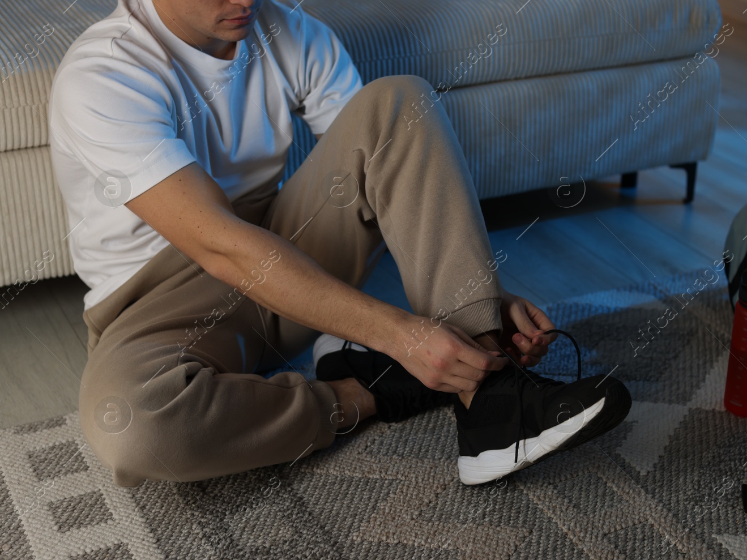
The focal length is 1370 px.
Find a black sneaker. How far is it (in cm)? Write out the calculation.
Position in the image: (532, 420)
Edges: (460, 444), (626, 389)
Span in the image = sqrt((626 - 460)^2 + (444 - 389)^2) = 175 px
Actual span ≈ 26.0 cm
Depth = focal length * actual span / span in the image = 1370 * 26.0 / 175 = 203.5 cm
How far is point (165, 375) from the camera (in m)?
2.02
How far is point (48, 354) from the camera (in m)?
2.52
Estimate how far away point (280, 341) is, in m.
2.32
